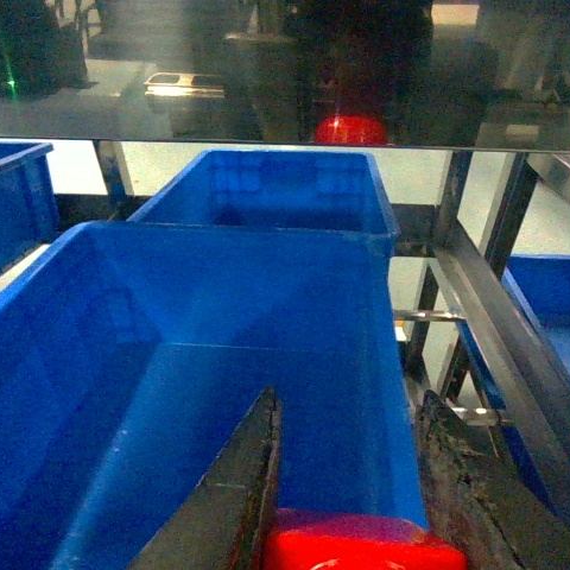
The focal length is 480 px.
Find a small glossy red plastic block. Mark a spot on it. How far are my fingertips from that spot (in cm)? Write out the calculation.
Where the fingertips would meet: at (346, 403), depth ≈ 10.1 cm
Small glossy red plastic block: at (362, 545), depth ≈ 6.5 cm
Ahead = object depth − fingertip depth = 6.5 − 10.1 = -3.6 cm
Right of the fingertips ≈ -0.1 cm
Down from the fingertips ≈ 1.1 cm
Distance = √(ahead² + right² + down²) = √((-3.6)² + (-0.1)² + 1.1²) = 3.8 cm
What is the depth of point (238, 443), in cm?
8.0
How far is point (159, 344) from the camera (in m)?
0.594
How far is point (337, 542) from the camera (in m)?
0.066
